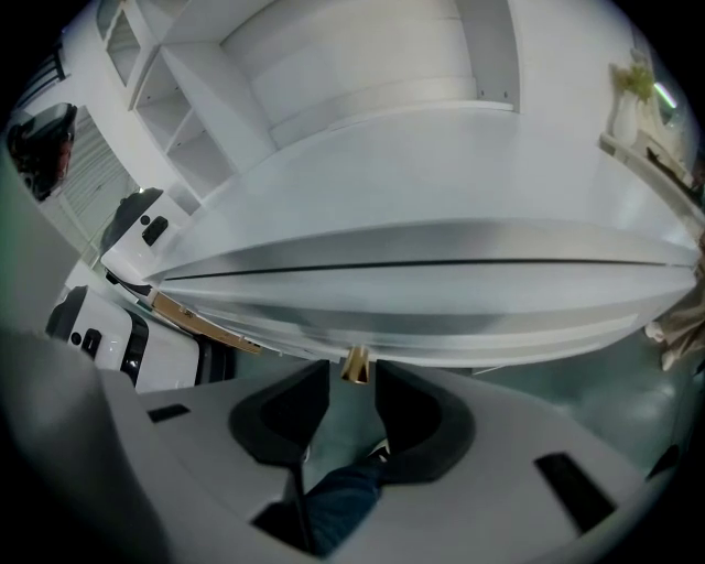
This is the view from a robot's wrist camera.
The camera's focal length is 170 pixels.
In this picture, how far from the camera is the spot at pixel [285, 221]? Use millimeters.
approx. 66 mm
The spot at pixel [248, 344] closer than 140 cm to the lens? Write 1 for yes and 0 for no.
1
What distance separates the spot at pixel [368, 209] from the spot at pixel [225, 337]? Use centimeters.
approx. 97.4 cm
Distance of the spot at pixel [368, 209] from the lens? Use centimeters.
approx. 5.2 cm
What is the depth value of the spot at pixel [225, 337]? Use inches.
approx. 27.7 in
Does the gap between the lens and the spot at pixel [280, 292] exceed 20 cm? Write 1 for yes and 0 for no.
0
